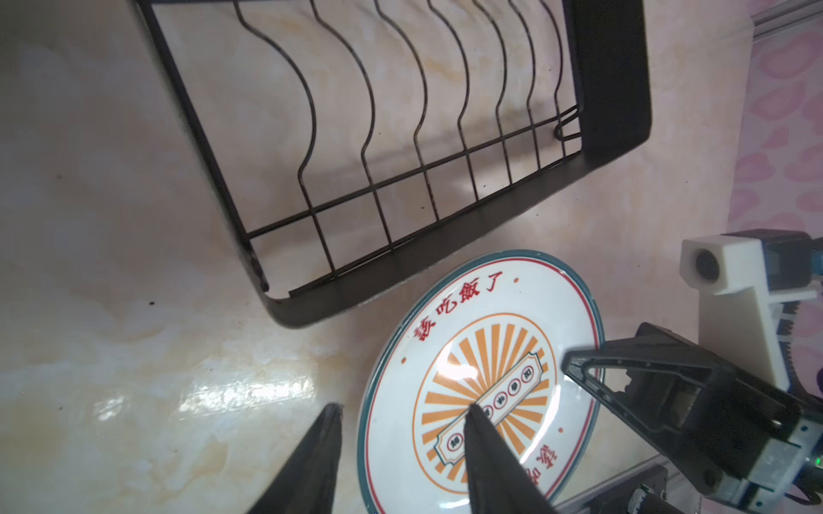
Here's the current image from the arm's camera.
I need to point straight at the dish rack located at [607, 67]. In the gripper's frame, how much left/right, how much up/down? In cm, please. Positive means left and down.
[-15.7, -11.0]

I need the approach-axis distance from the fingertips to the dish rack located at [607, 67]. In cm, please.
19.4

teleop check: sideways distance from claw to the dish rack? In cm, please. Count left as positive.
-15.7

